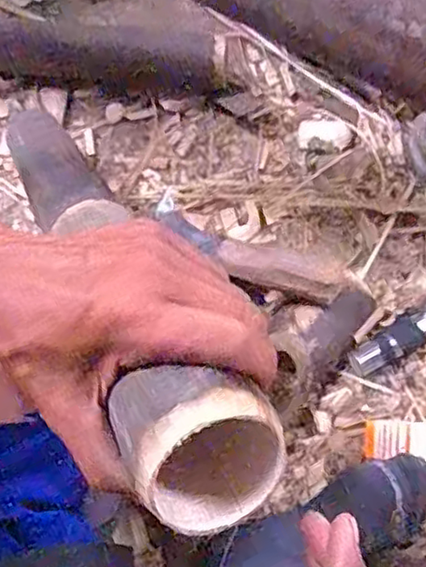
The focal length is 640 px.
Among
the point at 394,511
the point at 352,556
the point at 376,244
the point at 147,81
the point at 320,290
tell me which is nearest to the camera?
the point at 352,556

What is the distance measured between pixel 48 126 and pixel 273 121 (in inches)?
10.10

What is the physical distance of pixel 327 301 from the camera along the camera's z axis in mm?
627

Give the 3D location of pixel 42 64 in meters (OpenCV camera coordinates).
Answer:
(-0.194, -0.249, 0.800)

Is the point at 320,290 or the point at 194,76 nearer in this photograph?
the point at 320,290

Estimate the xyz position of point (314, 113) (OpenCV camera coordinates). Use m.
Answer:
(0.118, -0.192, 0.768)

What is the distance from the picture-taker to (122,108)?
2.575 ft

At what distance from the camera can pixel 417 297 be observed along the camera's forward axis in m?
0.687

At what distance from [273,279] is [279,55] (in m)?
0.322

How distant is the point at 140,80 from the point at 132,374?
1.928 ft

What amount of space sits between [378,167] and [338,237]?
0.090m

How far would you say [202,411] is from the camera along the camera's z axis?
0.233 metres

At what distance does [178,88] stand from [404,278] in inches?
13.31

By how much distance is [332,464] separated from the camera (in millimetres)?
641

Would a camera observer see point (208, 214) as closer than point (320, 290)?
No

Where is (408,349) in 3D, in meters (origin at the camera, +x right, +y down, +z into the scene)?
(0.207, 0.069, 0.663)

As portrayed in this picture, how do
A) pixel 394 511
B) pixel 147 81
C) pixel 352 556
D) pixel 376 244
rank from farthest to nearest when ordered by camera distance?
pixel 147 81
pixel 376 244
pixel 394 511
pixel 352 556

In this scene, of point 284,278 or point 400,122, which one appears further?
point 400,122

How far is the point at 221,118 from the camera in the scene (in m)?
0.772

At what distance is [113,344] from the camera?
25.5 cm

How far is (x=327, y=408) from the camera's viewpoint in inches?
25.53

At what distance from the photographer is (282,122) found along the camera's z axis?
0.768 m

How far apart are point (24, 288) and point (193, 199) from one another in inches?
18.67
